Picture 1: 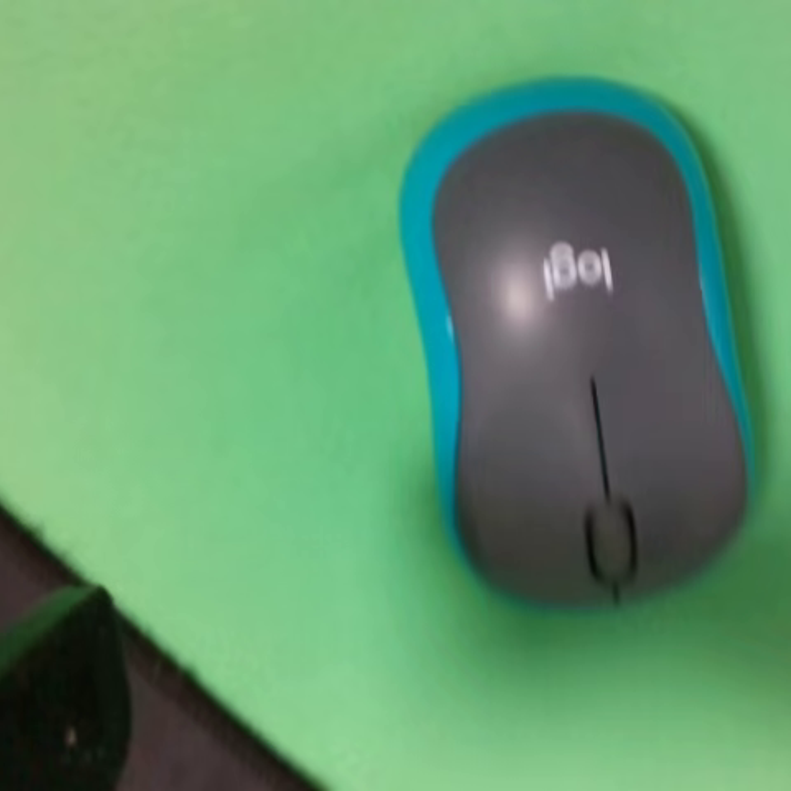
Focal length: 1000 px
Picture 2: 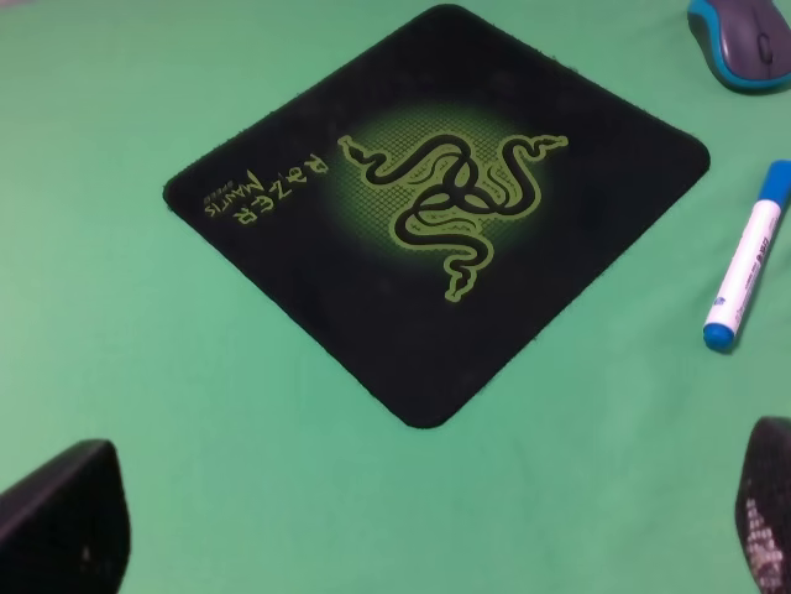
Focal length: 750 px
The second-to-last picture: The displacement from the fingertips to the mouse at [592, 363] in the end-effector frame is 1 cm to the right, 2 cm up and 5 cm forward.
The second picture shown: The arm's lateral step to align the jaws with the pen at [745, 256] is 19 cm to the right.
